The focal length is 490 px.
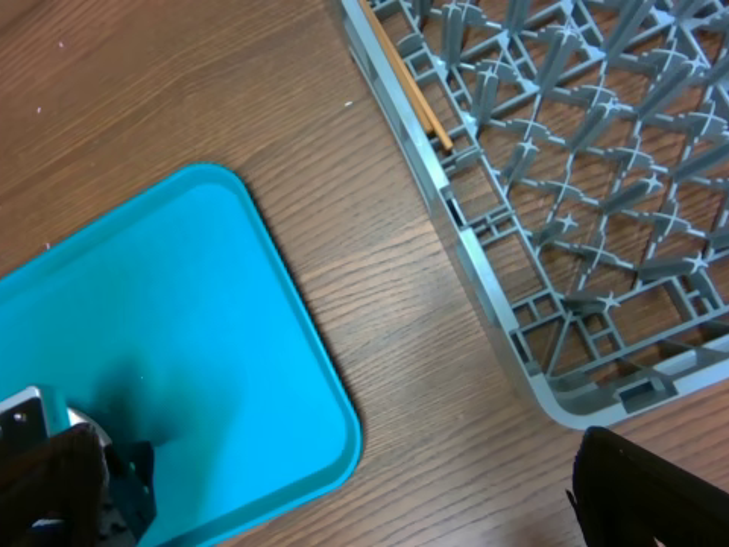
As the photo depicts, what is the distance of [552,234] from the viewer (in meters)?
0.363

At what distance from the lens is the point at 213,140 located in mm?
445

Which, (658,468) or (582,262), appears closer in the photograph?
(658,468)

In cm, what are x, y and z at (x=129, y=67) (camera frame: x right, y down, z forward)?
(-22.7, -20.0, 46.2)

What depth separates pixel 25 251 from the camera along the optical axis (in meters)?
0.472

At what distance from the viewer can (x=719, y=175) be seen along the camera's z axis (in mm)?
371

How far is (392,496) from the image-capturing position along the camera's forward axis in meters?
0.405

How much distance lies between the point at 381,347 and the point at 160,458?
22.7cm

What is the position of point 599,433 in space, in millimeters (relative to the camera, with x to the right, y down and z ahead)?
(42, 29, 92)

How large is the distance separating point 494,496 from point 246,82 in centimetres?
40.9

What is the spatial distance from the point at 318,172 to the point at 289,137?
4.2 cm

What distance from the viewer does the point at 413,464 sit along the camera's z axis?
1.325 ft

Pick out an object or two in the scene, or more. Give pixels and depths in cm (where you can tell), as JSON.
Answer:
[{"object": "chopstick", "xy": [418, 91]}, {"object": "rack", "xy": [585, 198], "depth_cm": 37.7}]

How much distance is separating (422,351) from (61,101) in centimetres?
42.8

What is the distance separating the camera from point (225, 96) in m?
0.445

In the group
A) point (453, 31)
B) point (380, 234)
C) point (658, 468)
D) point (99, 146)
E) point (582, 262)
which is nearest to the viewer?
point (658, 468)

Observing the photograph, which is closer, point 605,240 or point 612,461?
point 612,461

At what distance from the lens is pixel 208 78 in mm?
448
